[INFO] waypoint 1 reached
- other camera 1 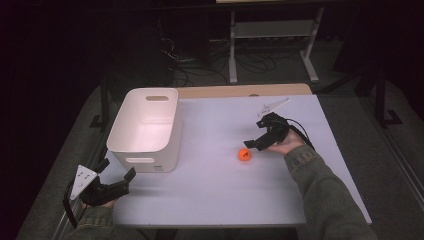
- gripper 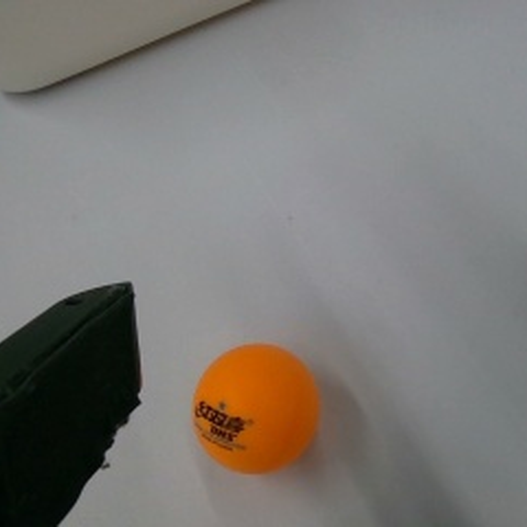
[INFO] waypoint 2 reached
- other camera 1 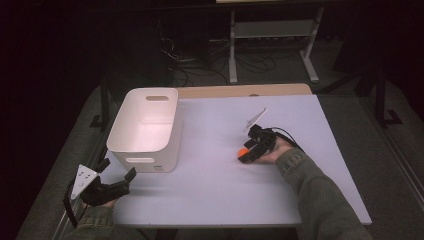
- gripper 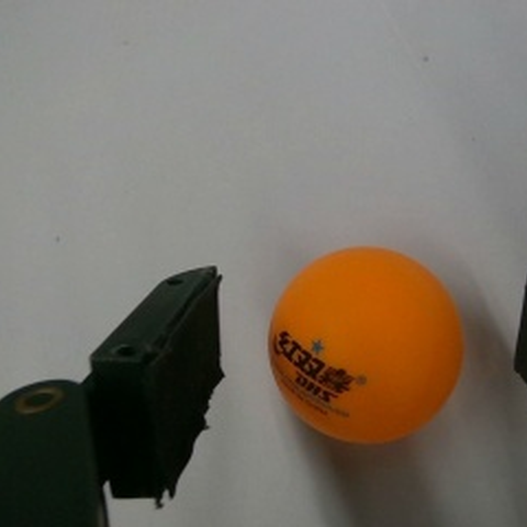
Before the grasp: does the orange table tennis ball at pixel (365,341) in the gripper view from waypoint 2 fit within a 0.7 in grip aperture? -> nope
